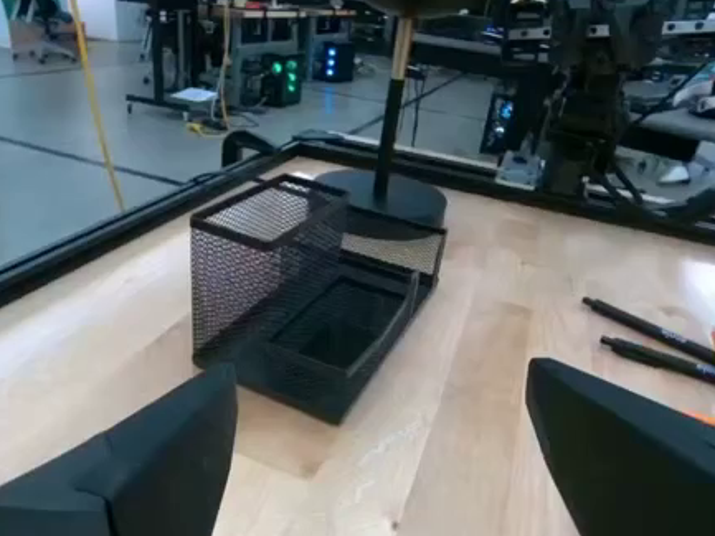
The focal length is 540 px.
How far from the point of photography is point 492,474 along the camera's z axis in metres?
0.286

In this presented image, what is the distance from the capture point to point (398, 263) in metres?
0.474

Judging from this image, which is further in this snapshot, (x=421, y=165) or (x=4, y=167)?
(x=4, y=167)

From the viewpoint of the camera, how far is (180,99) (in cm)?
442.0

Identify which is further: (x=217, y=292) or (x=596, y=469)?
(x=217, y=292)

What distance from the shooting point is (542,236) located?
23.91 inches

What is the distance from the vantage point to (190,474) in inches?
3.08

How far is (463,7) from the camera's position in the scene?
0.492m

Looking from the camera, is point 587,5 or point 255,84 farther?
point 255,84

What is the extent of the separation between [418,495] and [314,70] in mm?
5962

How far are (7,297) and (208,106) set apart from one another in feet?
14.301

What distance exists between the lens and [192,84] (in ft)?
15.599

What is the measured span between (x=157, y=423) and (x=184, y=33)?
199.82 inches

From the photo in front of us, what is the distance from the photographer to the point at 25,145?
11.134 feet

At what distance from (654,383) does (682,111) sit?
3.201 ft

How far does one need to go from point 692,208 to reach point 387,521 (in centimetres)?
59.2

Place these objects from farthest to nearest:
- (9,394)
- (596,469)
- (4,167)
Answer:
(4,167), (9,394), (596,469)

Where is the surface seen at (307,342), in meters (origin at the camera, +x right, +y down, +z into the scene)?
(-0.032, 0.048, 0.343)

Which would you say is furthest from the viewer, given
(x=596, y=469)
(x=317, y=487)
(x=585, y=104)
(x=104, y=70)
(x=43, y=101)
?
(x=104, y=70)

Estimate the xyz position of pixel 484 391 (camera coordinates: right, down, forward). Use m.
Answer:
(0.082, 0.080, 0.348)

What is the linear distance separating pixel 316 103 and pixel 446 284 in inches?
204.49

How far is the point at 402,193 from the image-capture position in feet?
1.990

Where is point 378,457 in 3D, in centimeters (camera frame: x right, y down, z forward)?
(1.1, 10.2, 28.6)
